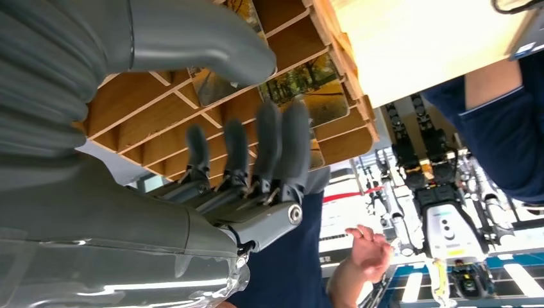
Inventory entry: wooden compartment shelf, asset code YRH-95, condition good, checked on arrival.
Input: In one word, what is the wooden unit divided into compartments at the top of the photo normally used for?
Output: Storage
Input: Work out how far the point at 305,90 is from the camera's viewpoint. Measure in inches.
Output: 7.0 inches
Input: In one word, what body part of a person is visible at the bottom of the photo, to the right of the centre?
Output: Hand
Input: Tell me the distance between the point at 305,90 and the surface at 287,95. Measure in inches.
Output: 0.5 inches
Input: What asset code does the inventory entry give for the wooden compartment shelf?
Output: The asset code given for the shelf is YRH-95.
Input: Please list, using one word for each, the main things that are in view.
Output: Shelf, robot, hand
